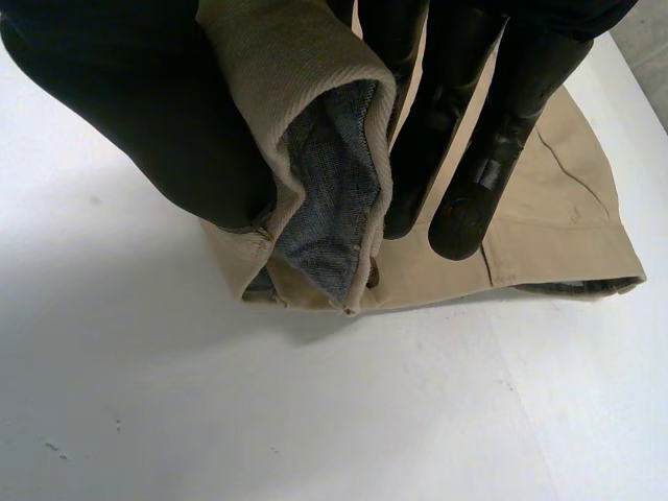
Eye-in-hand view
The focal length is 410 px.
distance from camera to the spot at pixel (451, 277)? In cm, please. No need to be exact.
=> 22 centimetres
For this image, is the camera closer to the spot at pixel (480, 331) or not, when compared with the spot at pixel (224, 334)? Return a boolean.
=> false
How far does the spot at pixel (542, 453) lie from the point of view of this shot? In cm, please. No need to be exact.
=> 21 centimetres
If I'm looking through this camera, how far away is the spot at pixel (418, 328)? In cm, please. No need to be exact.
=> 20 centimetres
If I'm looking through this camera, how far away is the spot at pixel (571, 307)? In cm, please. No need to be exact.
=> 28 centimetres
distance camera the spot at pixel (633, 293)
In cm, please. No need to be exact.
=> 33 centimetres
